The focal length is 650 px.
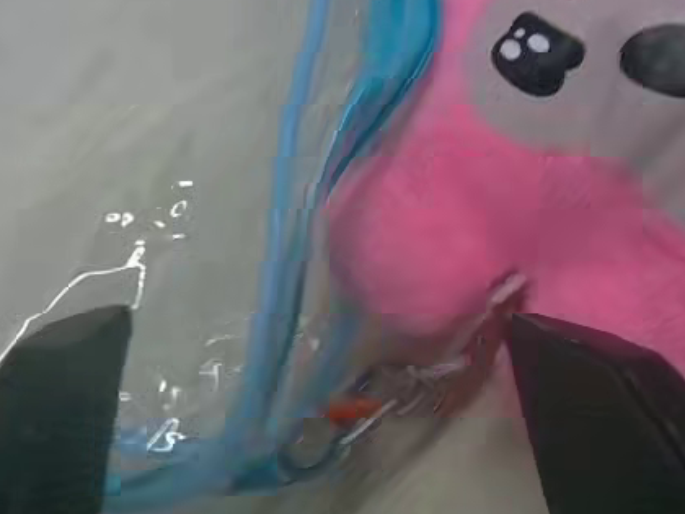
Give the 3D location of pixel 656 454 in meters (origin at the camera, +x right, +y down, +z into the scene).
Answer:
(0.031, 0.020, 0.066)

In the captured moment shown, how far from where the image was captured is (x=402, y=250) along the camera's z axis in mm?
111

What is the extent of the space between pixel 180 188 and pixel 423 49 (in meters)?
0.072

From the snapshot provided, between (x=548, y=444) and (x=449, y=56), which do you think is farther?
(x=449, y=56)

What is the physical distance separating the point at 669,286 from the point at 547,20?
51 millimetres

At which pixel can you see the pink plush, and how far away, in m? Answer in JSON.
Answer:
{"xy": [604, 173], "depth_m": 0.108}

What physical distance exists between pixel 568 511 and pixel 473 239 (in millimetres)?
45

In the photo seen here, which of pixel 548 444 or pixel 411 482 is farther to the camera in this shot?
pixel 411 482

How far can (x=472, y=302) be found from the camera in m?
0.108

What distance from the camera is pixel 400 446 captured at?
0.121m

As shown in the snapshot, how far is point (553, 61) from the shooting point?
11.5 centimetres

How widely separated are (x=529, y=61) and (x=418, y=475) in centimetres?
7.8

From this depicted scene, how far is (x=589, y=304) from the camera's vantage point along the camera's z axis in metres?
0.103

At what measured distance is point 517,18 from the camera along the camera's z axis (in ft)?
0.400

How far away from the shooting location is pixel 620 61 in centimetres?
11.2

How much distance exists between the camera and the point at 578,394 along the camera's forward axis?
79 millimetres

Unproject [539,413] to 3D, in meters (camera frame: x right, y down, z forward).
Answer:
(0.027, 0.022, 0.090)
